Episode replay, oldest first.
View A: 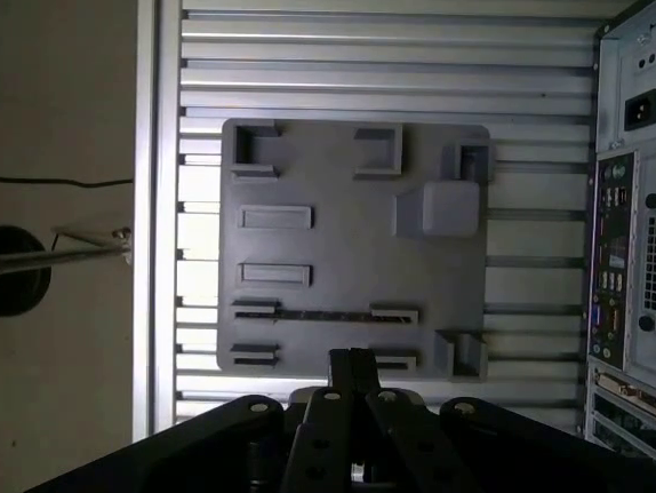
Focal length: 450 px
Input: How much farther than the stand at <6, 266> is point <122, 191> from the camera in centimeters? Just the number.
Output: 64.0
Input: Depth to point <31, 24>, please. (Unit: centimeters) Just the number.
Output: 111.9
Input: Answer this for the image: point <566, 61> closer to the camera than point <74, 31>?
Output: Yep
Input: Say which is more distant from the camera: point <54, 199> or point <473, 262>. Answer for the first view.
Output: point <54, 199>
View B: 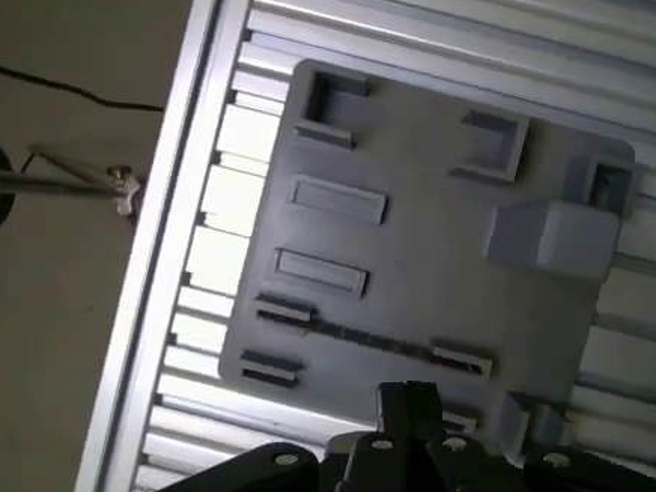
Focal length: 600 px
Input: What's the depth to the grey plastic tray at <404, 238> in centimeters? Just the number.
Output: 36.3
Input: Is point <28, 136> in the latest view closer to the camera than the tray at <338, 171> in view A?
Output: Nope
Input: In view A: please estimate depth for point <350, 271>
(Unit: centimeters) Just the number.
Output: 36.6
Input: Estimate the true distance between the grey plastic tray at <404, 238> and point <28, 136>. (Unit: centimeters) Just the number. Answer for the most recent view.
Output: 105.9
